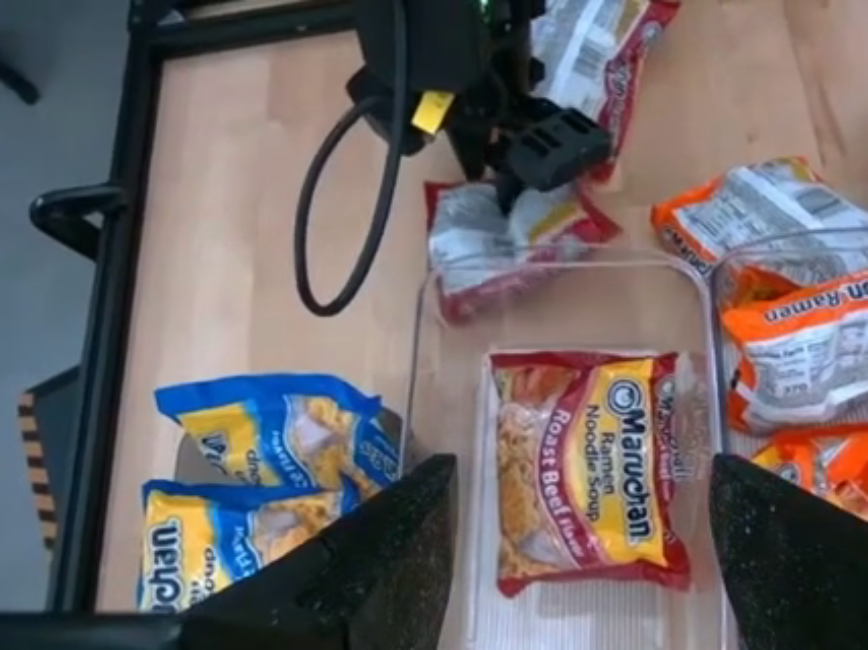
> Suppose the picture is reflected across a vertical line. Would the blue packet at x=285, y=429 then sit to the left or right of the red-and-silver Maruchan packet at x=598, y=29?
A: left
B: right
B
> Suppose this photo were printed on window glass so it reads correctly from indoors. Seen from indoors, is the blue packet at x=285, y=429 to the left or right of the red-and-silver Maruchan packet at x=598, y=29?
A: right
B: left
B
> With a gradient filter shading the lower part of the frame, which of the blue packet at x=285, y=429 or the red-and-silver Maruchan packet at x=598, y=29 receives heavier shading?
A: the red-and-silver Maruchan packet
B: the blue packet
B
